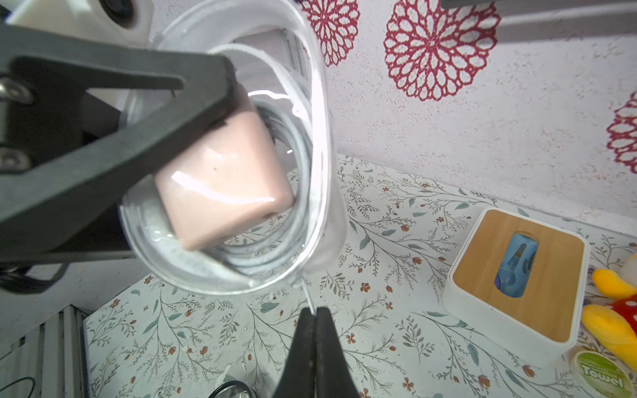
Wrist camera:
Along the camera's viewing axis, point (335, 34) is 22.4 in out.
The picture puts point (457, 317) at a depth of 12.7 in.
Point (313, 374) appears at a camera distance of 2.6 in.
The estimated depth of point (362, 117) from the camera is 25.3 in.
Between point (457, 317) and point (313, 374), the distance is 13.7 in.
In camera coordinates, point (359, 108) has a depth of 25.1 in.
